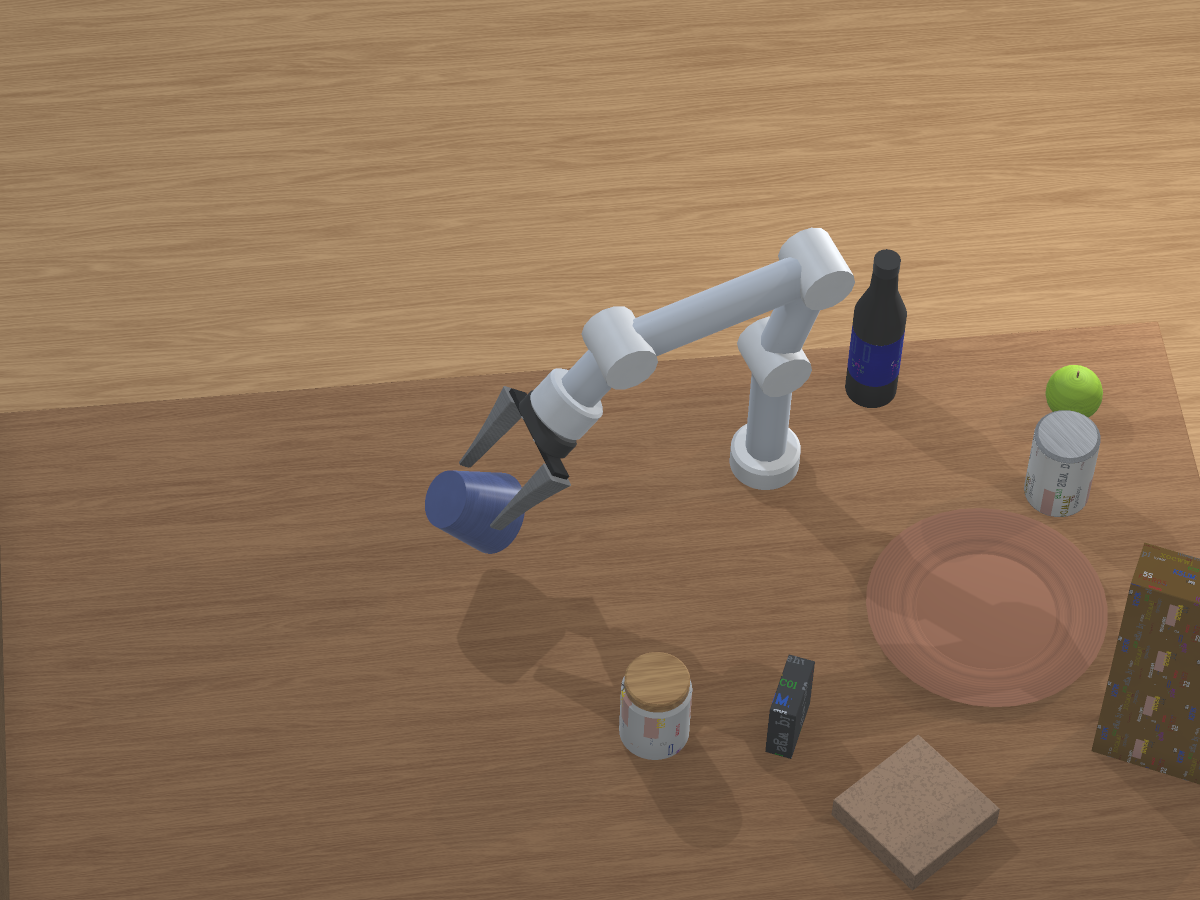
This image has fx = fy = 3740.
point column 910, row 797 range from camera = 3.97 m
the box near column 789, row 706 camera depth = 3.98 m
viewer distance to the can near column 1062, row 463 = 4.15 m
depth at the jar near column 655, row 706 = 3.95 m
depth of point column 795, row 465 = 4.24 m
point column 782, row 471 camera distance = 4.23 m
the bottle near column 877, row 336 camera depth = 4.22 m
